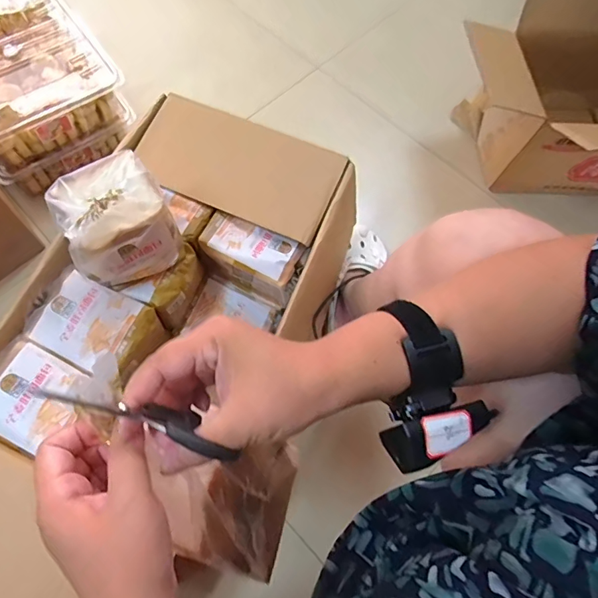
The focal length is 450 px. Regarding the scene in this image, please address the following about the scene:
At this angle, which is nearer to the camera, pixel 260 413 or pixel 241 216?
pixel 260 413

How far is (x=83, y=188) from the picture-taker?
53.5 cm

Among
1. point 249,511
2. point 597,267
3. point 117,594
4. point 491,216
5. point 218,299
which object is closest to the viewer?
point 117,594

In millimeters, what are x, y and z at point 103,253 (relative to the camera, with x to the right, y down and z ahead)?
(-251, -60, 554)

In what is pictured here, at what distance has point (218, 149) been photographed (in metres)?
0.75

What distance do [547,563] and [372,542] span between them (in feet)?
0.71

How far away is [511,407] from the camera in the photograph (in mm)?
417

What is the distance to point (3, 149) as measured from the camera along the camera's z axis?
0.79 meters

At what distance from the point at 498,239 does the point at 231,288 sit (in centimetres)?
48.5

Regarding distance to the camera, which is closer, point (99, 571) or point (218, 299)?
point (99, 571)

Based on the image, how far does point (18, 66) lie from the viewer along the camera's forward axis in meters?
0.83

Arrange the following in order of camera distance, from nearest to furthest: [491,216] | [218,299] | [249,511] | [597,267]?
[597,267]
[249,511]
[491,216]
[218,299]

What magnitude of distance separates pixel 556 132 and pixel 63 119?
37.40 inches

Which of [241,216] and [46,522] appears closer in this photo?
[46,522]

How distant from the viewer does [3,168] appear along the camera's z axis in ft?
2.81

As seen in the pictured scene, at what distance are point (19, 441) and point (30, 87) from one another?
0.68 m

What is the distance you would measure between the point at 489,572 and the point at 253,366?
170mm

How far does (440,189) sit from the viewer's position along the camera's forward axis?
3.592ft

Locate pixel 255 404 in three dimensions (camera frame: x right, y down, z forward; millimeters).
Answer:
(-26, 59, 265)

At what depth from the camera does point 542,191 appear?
1084 millimetres

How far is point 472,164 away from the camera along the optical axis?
1057mm

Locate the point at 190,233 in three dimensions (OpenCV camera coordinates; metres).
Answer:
(-0.173, -0.105, 0.695)

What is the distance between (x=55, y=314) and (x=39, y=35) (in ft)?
2.10
